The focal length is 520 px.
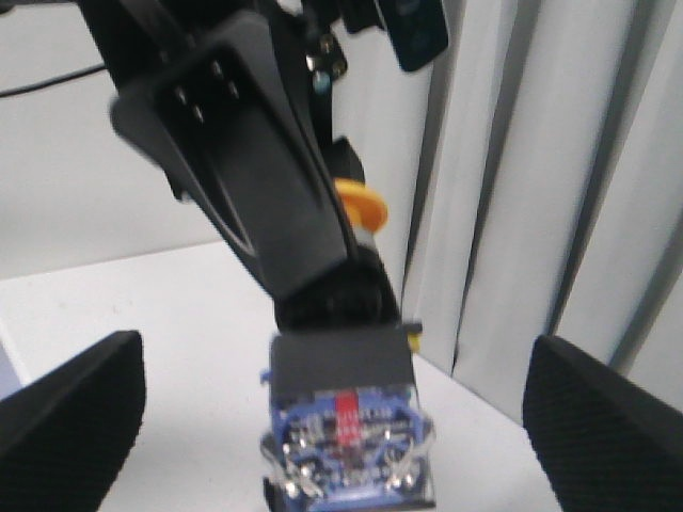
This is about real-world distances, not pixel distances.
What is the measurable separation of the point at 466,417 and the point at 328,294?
2.012ft

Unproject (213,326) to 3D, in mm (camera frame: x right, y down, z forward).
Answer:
(-192, 129, 817)

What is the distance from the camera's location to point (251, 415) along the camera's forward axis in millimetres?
660

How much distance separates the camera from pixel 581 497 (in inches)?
3.77

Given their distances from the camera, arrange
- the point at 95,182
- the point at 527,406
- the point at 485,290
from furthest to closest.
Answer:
the point at 95,182 → the point at 485,290 → the point at 527,406

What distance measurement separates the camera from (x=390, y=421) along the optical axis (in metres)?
0.143

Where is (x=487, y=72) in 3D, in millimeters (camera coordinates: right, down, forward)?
(169, -194, 598)

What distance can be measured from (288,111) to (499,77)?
52.0 centimetres

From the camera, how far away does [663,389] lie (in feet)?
1.749

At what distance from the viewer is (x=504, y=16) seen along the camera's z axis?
1.890 feet

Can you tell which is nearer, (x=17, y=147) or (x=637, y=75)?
(x=637, y=75)

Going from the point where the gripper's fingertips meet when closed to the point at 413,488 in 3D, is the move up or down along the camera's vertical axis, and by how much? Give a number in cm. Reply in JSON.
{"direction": "down", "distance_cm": 3.5}

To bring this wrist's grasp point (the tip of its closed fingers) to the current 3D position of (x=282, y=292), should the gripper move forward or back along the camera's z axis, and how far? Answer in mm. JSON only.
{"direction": "forward", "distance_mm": 34}

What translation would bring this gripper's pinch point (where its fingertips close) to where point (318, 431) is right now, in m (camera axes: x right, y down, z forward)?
(-0.008, 0.019, 0.027)

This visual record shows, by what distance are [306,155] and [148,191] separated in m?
0.880

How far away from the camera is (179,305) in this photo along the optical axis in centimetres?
85.8

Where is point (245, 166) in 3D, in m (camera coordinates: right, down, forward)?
(-0.027, -0.022, 0.152)

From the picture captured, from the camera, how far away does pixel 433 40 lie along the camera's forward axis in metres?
0.225

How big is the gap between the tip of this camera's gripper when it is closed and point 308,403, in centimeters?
3.1

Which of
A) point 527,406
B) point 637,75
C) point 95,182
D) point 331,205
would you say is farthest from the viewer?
point 95,182

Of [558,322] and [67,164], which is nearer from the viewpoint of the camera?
[558,322]

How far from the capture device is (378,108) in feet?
2.475

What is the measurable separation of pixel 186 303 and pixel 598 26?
0.687 metres

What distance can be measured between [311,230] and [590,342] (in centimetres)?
52.7

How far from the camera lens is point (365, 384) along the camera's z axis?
14.3cm

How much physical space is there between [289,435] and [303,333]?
2.8 centimetres
